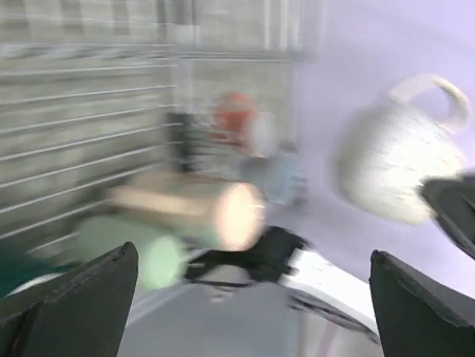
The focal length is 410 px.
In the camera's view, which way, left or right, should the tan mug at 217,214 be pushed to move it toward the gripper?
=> Right.
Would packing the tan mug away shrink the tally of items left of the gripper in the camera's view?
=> Yes.
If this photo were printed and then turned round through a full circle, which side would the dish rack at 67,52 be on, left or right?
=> Left.
